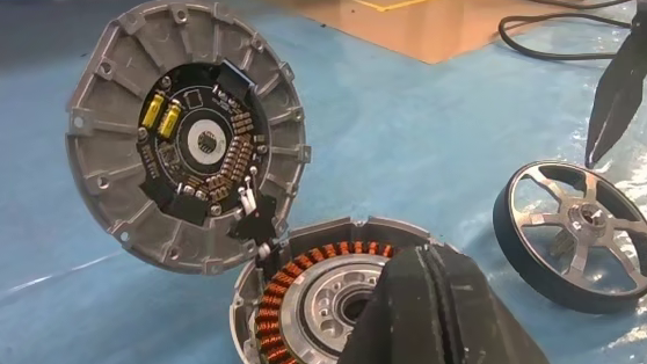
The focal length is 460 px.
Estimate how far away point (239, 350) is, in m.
0.144
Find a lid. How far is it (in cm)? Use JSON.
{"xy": [189, 153], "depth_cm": 15.5}
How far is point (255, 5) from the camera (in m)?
0.551
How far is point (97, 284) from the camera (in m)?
0.201
